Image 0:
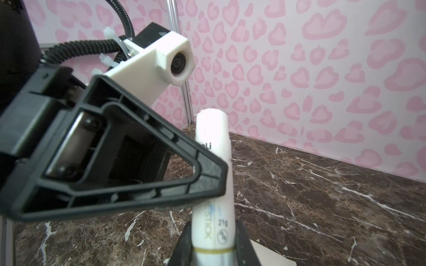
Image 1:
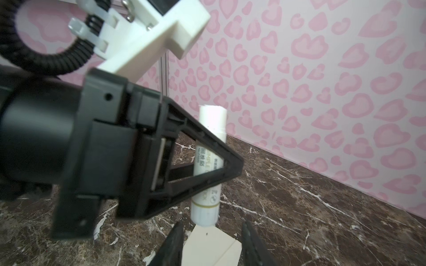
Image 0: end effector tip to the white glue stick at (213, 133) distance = 5.0 cm
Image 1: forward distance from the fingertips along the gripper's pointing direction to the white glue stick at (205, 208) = 1.9 cm
